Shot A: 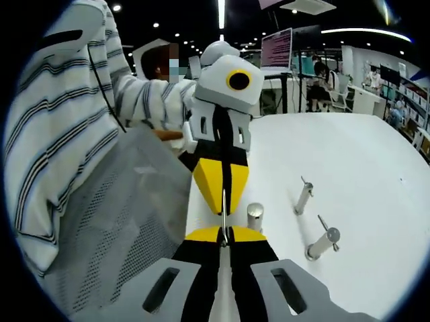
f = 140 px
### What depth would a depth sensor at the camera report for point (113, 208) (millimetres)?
149 mm

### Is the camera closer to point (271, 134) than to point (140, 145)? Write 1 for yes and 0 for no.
0

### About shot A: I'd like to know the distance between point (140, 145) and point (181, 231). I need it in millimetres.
180 mm

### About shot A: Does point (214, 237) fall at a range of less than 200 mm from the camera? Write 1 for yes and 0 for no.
1

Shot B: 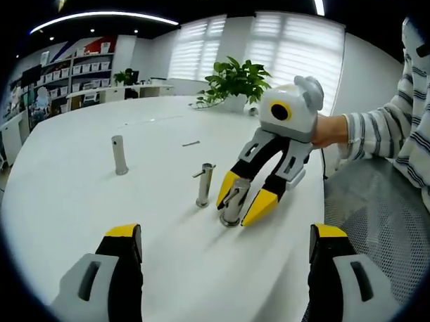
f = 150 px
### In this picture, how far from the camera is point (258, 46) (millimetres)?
2043 mm

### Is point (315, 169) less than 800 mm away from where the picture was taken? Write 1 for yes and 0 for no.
1

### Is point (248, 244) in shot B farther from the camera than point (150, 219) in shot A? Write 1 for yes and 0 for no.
0

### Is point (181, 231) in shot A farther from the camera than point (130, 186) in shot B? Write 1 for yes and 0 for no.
1

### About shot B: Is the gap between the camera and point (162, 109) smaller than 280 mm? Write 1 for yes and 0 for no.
0

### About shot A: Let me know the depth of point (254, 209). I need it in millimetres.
154 mm

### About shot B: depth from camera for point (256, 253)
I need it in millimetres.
144 mm

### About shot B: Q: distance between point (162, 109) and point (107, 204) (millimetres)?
597 mm

